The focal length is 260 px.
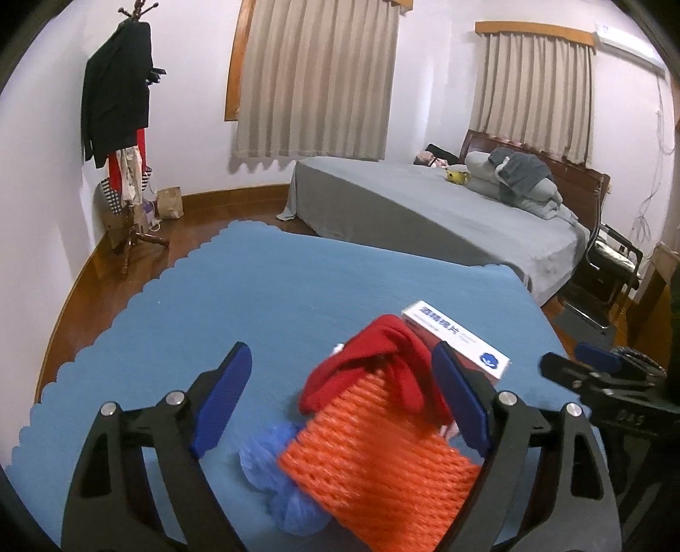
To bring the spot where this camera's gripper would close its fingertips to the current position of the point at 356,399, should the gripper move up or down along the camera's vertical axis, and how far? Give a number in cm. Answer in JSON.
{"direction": "down", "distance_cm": 3.2}

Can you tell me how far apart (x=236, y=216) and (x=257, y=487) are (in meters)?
2.067

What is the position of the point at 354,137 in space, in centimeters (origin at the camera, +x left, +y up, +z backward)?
(-12.7, 140.6, -233.7)

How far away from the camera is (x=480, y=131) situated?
7.607 ft

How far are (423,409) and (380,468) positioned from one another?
0.041m

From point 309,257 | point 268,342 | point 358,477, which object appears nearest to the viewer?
point 358,477

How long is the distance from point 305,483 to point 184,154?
2.339 meters

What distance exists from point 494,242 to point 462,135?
2638 millimetres

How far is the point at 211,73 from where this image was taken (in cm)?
140.3

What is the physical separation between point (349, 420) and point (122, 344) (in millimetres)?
265

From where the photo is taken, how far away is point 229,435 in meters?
0.161

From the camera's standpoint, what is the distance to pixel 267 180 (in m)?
2.203

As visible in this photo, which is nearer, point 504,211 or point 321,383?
point 321,383

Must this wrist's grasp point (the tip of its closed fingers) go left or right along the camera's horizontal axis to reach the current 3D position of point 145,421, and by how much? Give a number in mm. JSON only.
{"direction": "left", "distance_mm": 59}

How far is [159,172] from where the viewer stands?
1646 mm

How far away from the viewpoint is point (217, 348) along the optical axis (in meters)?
0.234

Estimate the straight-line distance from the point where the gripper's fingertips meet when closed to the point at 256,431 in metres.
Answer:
0.113

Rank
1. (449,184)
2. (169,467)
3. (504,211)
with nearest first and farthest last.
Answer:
1. (169,467)
2. (504,211)
3. (449,184)

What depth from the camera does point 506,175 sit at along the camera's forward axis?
1.339 meters

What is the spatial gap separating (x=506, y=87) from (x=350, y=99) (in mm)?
1737

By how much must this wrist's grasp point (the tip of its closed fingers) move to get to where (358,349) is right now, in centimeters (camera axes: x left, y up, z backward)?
(-1.0, -0.9, -2.3)

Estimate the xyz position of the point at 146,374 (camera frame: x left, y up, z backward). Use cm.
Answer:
(18.9, -9.4, -18.7)

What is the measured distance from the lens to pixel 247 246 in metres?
0.424

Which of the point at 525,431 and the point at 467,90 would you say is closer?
the point at 525,431

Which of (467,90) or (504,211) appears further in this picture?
(467,90)

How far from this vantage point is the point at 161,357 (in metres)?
0.209

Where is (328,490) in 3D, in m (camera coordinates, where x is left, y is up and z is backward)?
(0.006, -0.102, -0.094)
